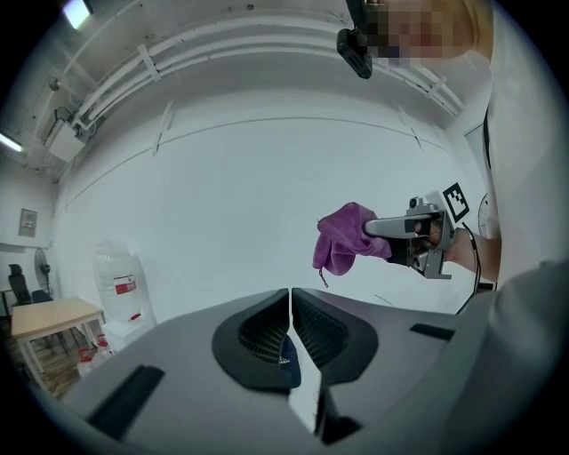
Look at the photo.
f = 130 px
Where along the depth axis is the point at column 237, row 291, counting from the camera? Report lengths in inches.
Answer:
Around 26.6 in.
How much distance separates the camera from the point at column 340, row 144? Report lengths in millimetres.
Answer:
I'd estimate 832 mm.
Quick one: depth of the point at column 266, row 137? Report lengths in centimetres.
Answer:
About 80.3 cm.
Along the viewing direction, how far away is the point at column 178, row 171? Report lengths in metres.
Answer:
Roughly 0.737 m.
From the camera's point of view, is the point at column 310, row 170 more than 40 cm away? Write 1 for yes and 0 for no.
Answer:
1
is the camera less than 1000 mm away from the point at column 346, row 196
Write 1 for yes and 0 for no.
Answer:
1
